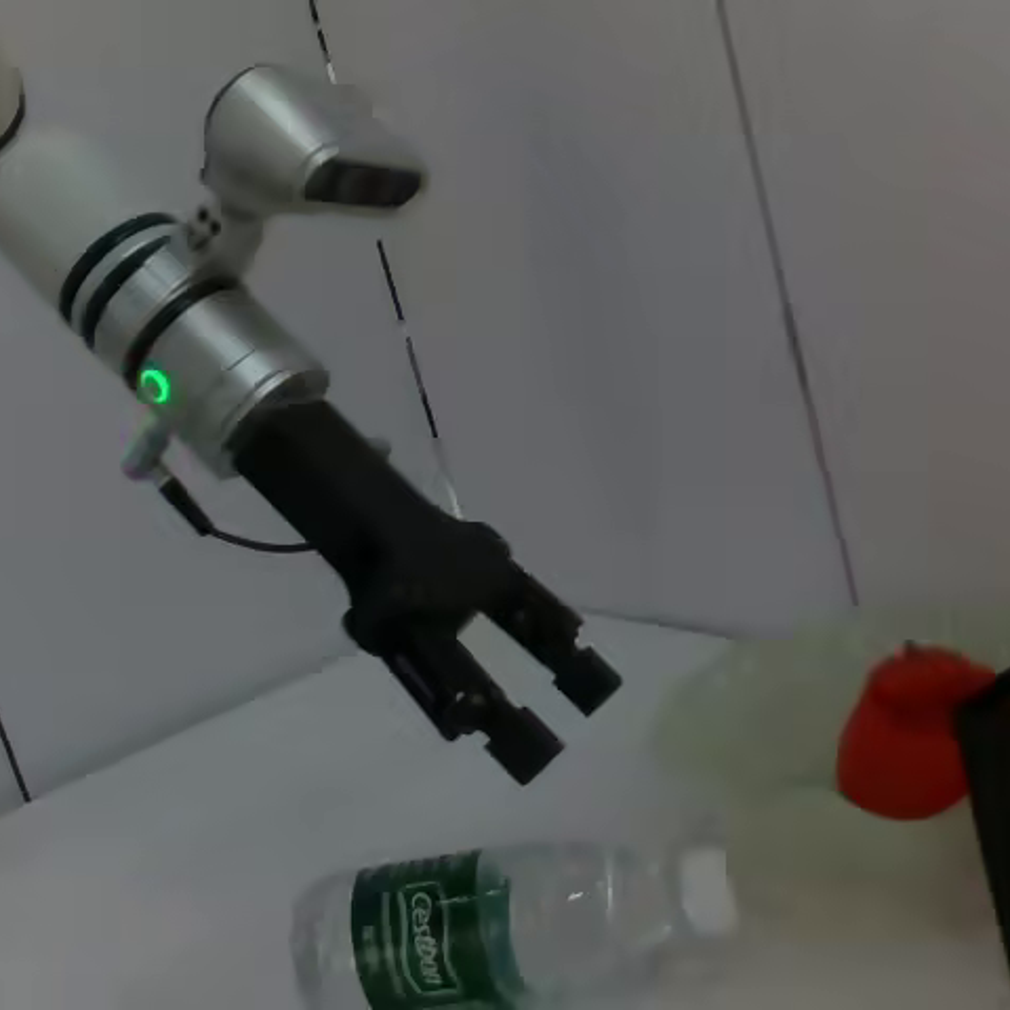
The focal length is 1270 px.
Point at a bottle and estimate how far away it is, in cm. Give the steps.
Pixel: (522, 926)
Edges: (291, 944), (736, 912)
Span in the image = sqrt((736 - 291)^2 + (944 - 912)^2) = 446 px
True span: about 18.0 cm
Distance = focal length * true span / span in the image = 1270 * 18.0 / 446 = 51.3 cm
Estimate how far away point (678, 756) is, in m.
0.60
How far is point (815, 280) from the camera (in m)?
0.68
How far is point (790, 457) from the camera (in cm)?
73.9
